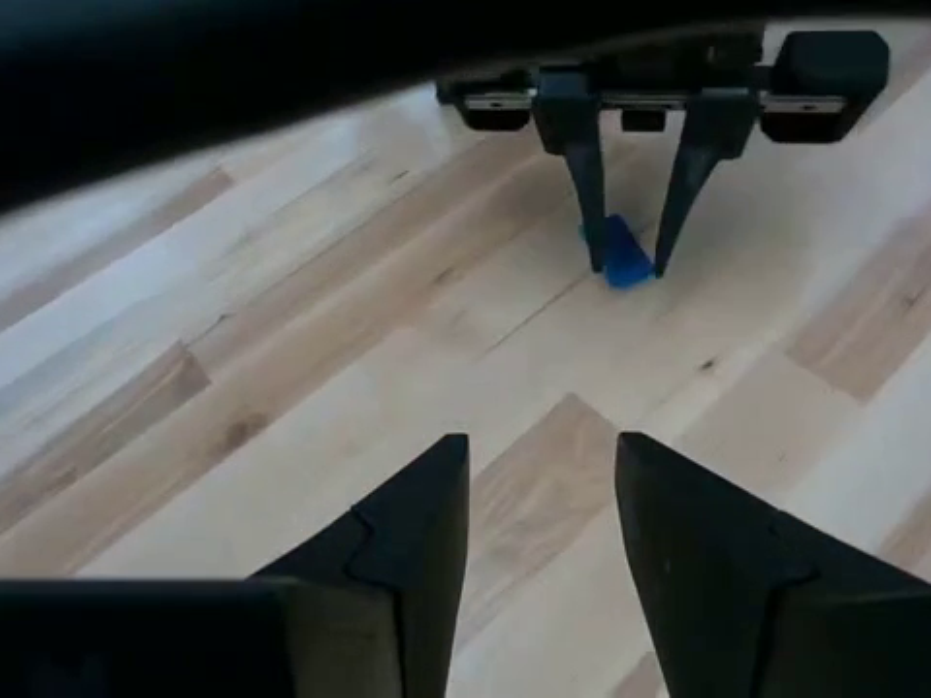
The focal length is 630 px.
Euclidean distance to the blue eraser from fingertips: 21 cm.
